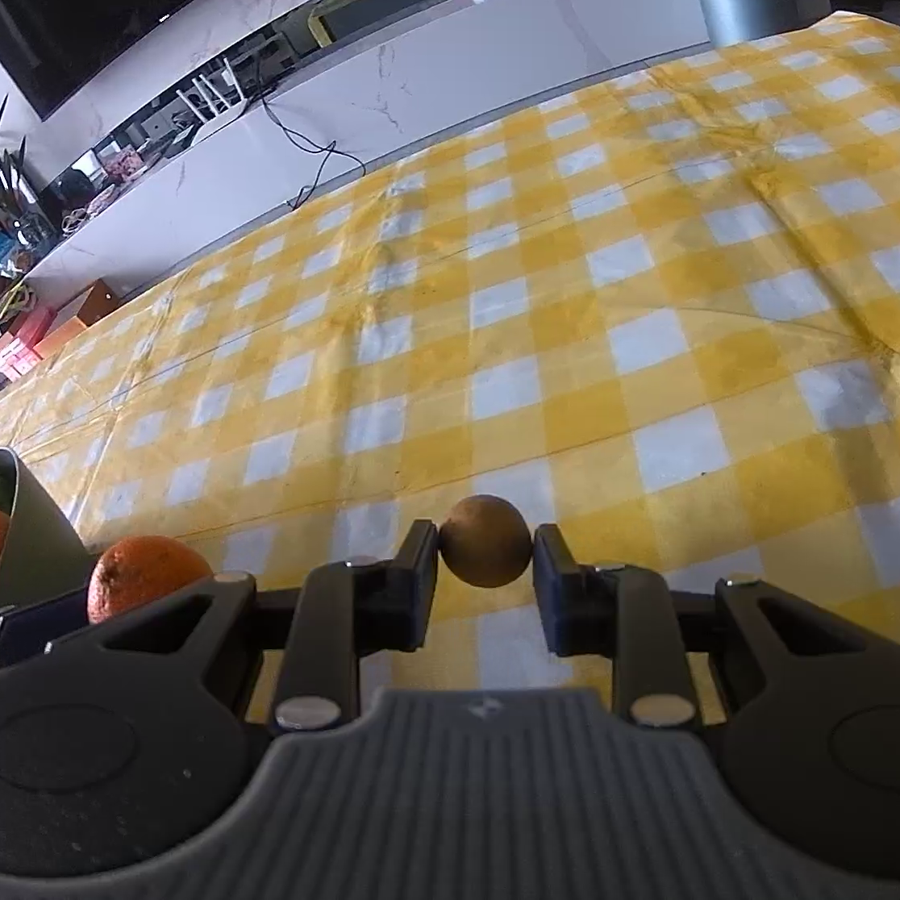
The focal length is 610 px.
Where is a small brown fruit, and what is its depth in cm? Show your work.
Position in the image: (485, 539)
Edges: (485, 494), (485, 588)
Apparent span = 588 - 494 = 94 px
Real span ≈ 2.1 cm
Depth = focal length · real span / apparent span = 610 · 2.1 / 94 = 13.6 cm
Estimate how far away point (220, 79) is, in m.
1.54
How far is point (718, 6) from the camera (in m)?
1.15
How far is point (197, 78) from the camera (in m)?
1.54
